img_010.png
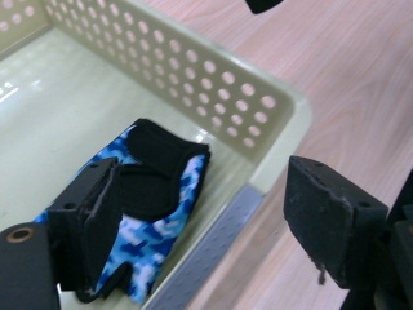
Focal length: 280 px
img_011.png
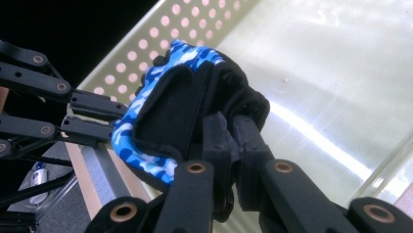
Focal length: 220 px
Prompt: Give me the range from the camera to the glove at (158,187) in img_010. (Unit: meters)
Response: 0.188

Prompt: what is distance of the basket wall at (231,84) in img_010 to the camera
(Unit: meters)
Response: 0.186

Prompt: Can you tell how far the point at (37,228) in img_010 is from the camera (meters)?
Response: 0.065

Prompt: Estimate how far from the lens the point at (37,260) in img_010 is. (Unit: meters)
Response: 0.056

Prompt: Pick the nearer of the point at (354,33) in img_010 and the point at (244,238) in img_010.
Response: point at (244,238) in img_010

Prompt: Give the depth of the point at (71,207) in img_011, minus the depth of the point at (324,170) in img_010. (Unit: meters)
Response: 1.141

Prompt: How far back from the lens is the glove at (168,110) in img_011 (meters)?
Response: 0.113

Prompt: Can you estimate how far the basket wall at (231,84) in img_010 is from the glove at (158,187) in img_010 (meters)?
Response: 0.084

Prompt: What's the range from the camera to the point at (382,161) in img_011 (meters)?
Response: 0.144

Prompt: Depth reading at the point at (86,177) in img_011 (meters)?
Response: 0.266

